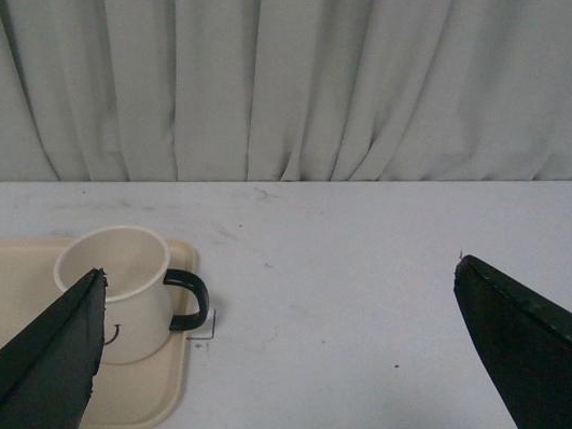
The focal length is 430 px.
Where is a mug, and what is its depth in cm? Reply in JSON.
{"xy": [133, 255], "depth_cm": 41.6}
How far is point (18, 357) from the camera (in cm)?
7.3
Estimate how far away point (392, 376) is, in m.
0.36
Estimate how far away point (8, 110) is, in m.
0.56
